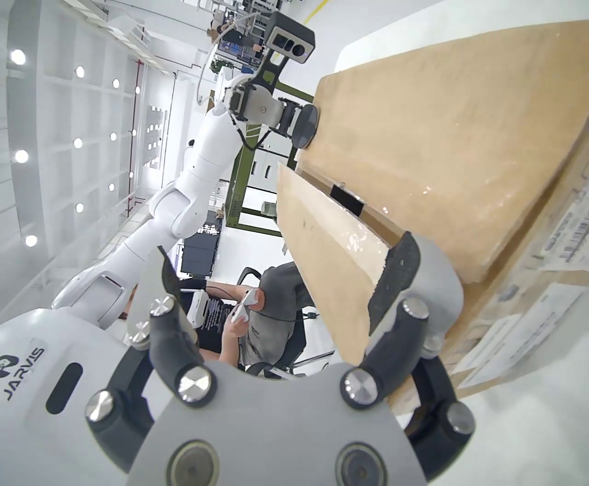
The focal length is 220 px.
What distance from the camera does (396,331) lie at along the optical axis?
66 mm

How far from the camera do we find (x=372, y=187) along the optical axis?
0.573 ft

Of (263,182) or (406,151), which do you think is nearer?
(406,151)

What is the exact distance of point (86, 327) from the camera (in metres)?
0.350

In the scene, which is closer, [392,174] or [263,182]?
[392,174]

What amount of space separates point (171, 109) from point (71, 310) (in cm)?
669.8

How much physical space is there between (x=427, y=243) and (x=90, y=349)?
458 mm

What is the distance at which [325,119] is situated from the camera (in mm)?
272

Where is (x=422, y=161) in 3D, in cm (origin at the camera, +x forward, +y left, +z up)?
(13.2, -8.7, 4.6)

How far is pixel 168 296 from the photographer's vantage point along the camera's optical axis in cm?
8.3

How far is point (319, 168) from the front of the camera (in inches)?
10.63

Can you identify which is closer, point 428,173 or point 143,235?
point 428,173

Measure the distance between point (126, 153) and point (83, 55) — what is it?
235.0 centimetres

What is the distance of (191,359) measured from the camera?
65 mm

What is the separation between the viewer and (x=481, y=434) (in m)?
0.197

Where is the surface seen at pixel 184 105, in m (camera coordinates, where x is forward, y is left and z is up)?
(5.574, 2.574, 3.374)

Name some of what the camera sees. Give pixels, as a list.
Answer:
- dark slit [347,199]

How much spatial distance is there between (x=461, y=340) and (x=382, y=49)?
1.837 ft
